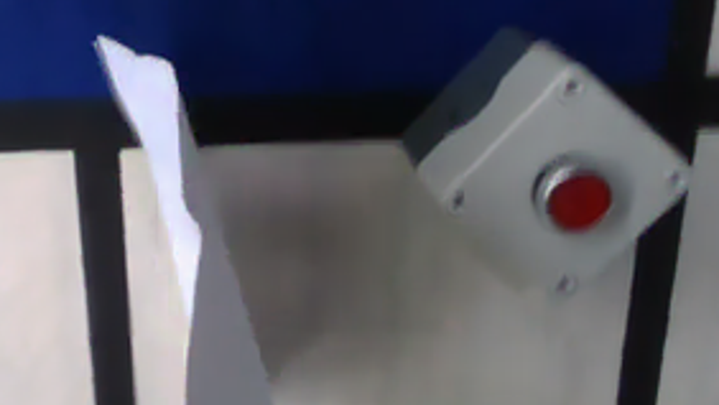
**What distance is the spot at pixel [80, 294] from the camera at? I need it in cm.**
Approx. 53.5 cm.

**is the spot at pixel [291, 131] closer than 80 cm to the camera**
Yes.

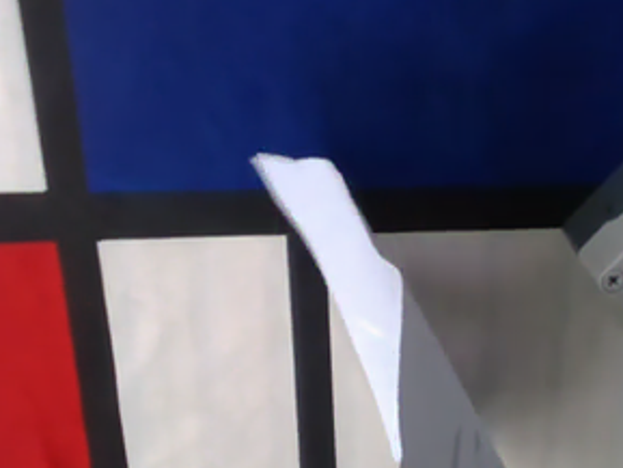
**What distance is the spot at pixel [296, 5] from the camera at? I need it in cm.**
Approx. 48.5 cm.

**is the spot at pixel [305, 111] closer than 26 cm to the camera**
No.

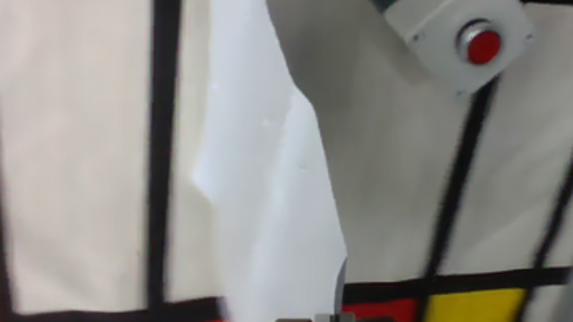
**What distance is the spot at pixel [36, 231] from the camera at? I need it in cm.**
Approx. 57.7 cm.

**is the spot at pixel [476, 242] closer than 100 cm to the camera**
Yes.

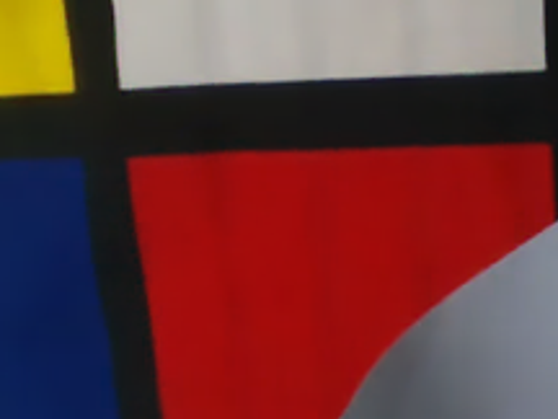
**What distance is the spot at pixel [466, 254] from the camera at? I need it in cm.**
Approx. 43.7 cm.

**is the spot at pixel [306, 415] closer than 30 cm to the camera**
No.

